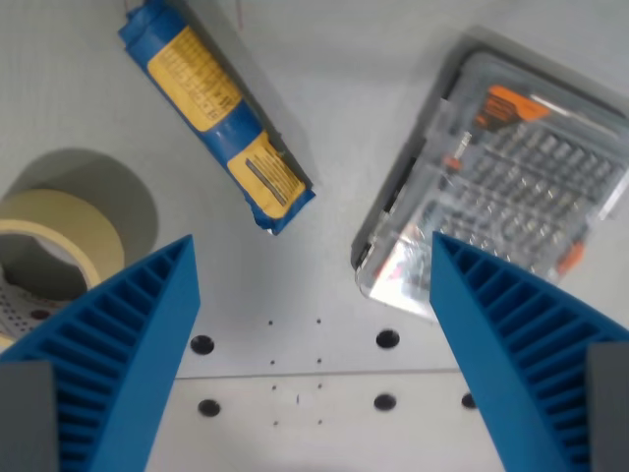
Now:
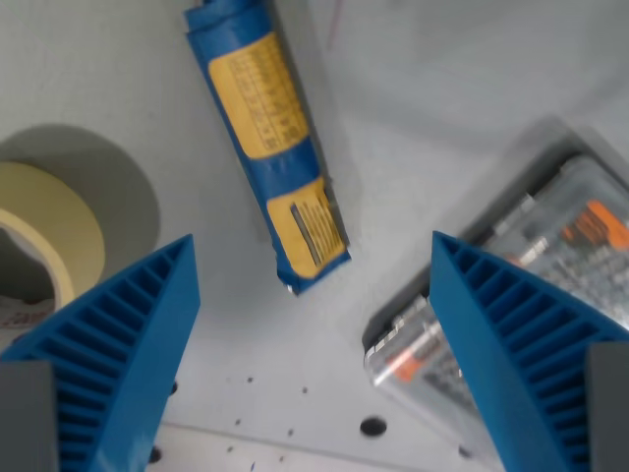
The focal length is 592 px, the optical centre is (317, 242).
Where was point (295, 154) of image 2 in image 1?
[235, 118]
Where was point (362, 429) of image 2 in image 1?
[378, 343]
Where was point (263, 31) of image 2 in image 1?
[179, 27]
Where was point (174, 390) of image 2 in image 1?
[212, 348]
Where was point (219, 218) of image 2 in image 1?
[201, 191]
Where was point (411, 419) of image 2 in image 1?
[417, 324]
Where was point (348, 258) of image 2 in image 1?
[313, 195]
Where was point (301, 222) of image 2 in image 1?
[258, 172]
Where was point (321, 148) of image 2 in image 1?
[263, 110]
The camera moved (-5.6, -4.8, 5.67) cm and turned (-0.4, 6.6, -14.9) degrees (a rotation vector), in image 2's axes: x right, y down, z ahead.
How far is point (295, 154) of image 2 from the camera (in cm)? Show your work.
Same point in image 1: (235, 118)
Lens distortion: small
With the camera's turn undone = (235, 118) rotated by (0.4, -6.6, 14.9) degrees = (201, 85)
Shift in x = 201 - 295 = -94 px
Pixels from centre = 201 - 317 = -116 px
Depth = (focal length * move right - pixels from centre * move ahead) / shift = (592 * (-5.6) - (-116) * 5.67) / (-94) = (-3315.2 - (-657.72)) / (-94) = -2657.48 / (-94) = 28.3 cm
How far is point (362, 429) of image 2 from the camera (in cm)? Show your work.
Same point in image 1: (378, 343)
Lens distortion: small
With the camera's turn undone = (378, 343) rotated by (0.4, -6.6, 14.9) degrees = (283, 342)
Shift in y = 342 - 429 = -87 px
Pixels from centre = 342 - 242 = 100 px
Depth = (focal length * move down - pixels from centre * move ahead) / shift = (592 * (-4.8) - 100 * 5.67) / (-87) = (-2841.6 - 567) / (-87) = -3408.6 / (-87) = 39.2 cm
